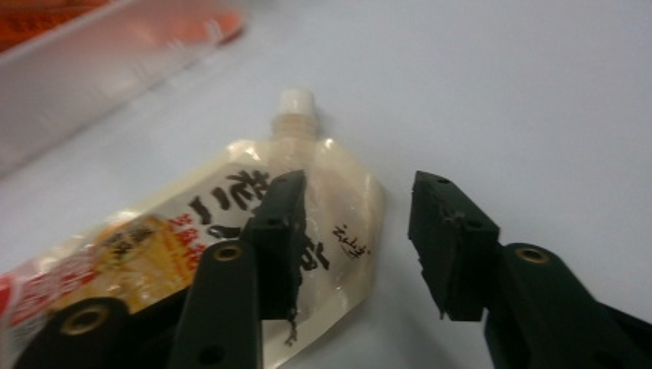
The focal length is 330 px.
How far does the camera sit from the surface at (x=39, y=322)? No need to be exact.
0.11 m.
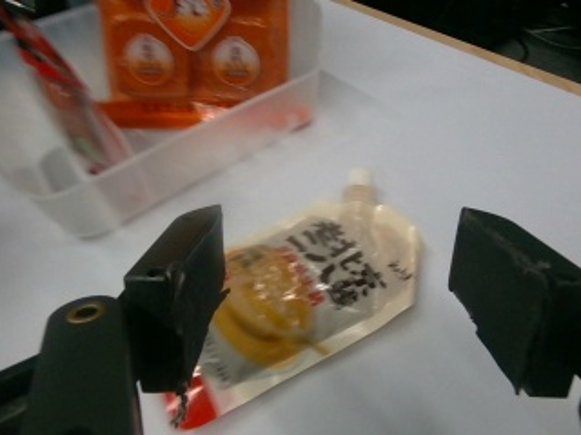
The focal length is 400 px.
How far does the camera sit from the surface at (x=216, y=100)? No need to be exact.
0.33 m.
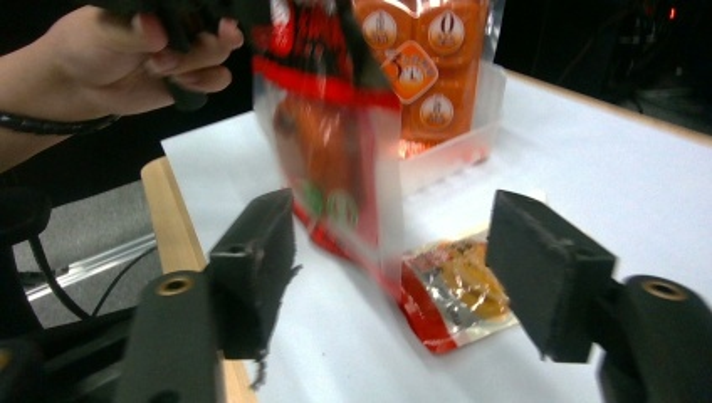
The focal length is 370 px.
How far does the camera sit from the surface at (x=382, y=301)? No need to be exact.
0.28 m.
